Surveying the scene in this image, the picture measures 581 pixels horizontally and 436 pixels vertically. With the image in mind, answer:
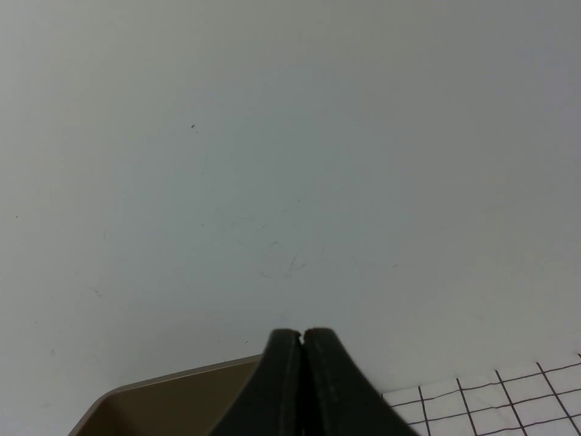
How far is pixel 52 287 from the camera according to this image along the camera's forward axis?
28.15 inches

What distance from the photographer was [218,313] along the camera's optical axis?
2.305 feet

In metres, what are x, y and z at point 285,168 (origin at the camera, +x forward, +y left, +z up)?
(0.621, 0.005, 0.056)

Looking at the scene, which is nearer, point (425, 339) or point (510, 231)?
point (510, 231)

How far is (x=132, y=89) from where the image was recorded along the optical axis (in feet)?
1.989

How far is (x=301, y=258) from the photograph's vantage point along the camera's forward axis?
2.168ft

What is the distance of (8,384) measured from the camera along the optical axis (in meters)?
0.785

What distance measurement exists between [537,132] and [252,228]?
0.327 m

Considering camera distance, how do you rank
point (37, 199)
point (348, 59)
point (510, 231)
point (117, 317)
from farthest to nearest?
point (117, 317) → point (37, 199) → point (510, 231) → point (348, 59)

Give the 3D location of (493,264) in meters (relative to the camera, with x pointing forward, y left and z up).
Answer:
(0.637, -0.234, -0.054)

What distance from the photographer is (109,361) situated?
2.458ft

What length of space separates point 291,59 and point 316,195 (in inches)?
6.00

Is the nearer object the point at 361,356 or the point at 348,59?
the point at 348,59

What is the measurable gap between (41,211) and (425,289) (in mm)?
477

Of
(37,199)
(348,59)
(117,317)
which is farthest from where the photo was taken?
(117,317)

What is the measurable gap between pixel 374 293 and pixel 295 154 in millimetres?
197

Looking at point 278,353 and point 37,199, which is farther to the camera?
point 37,199

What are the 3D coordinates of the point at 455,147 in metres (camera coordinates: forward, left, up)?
(0.592, -0.176, 0.075)

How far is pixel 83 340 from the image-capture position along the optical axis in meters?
0.741

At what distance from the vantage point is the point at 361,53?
1.857ft

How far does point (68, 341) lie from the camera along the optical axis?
0.744 meters

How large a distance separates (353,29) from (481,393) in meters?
0.439

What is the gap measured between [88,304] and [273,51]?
406mm
